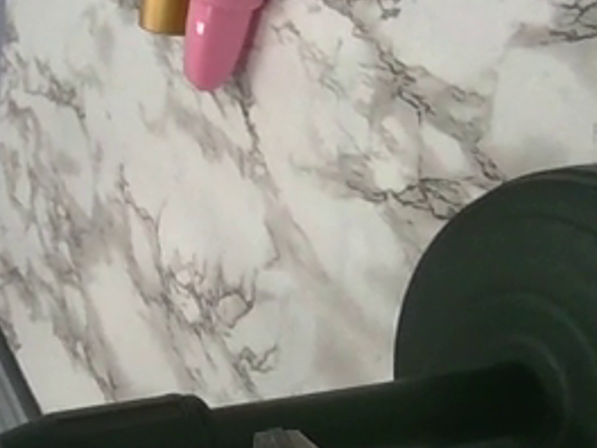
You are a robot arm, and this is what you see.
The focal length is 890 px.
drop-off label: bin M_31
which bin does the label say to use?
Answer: bin M_31
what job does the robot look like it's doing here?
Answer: it's hard to say for sure, but it seems to be moving or reaching for things on a marble-patterned surface.
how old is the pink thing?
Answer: i can't tell its age from a photo.
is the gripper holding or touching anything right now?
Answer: it looks close to the dark bar at the bottom, but i can't tell for sure if it's touching it.
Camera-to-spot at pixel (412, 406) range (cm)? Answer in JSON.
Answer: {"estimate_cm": 19.8}
